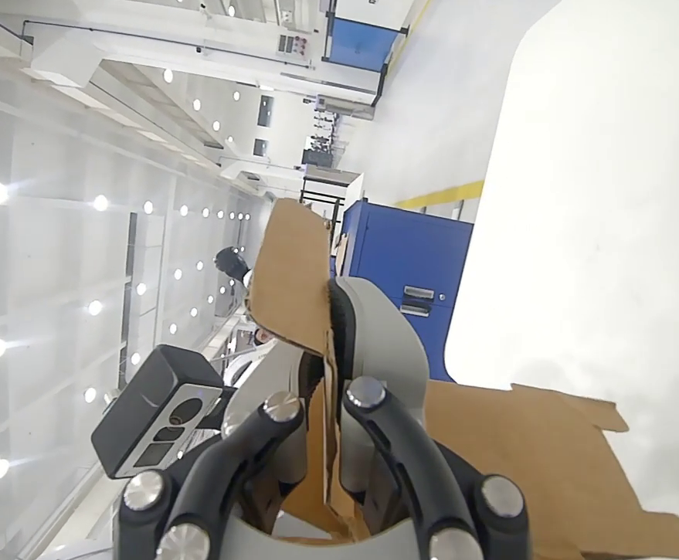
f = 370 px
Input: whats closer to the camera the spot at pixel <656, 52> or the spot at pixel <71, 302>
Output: the spot at pixel <656, 52>
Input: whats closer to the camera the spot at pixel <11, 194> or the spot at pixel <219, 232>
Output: the spot at pixel <11, 194>
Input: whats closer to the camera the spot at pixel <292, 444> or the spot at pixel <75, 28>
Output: the spot at pixel <292, 444>
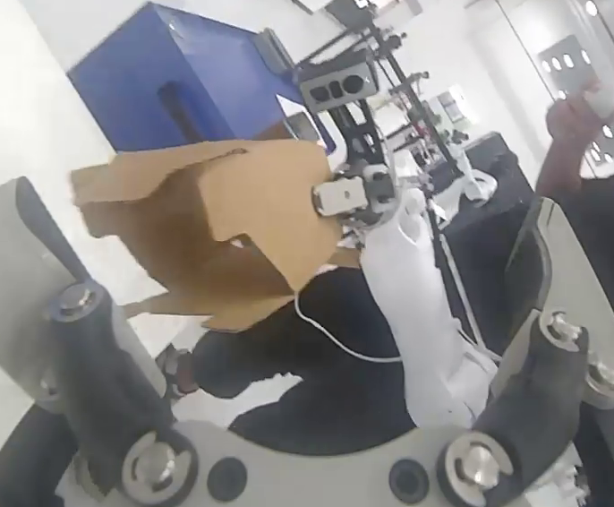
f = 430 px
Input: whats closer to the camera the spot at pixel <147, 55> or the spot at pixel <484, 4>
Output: the spot at pixel <147, 55>
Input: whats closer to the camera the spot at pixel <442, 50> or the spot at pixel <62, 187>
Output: the spot at pixel <62, 187>
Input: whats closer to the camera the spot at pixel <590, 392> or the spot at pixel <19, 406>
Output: the spot at pixel <590, 392>
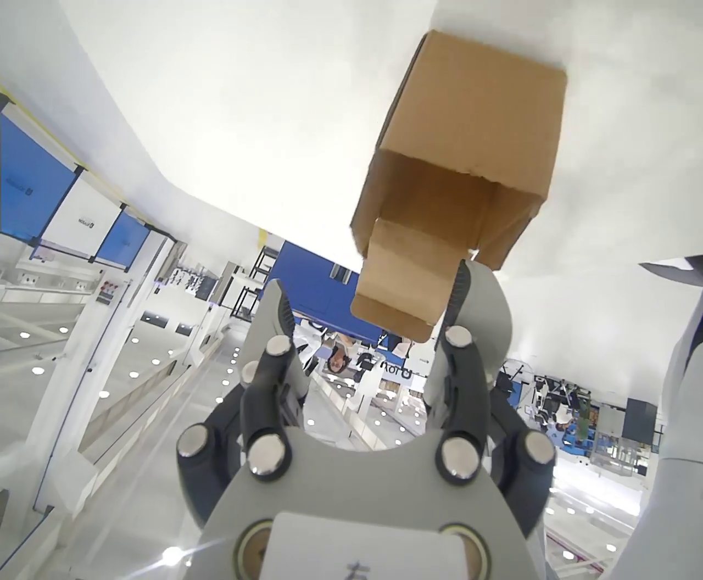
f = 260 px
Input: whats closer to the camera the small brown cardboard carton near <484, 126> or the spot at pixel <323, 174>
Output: the small brown cardboard carton near <484, 126>
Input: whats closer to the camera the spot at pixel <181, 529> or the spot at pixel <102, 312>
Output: the spot at pixel <181, 529>
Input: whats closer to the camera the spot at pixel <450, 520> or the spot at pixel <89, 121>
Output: the spot at pixel <450, 520>
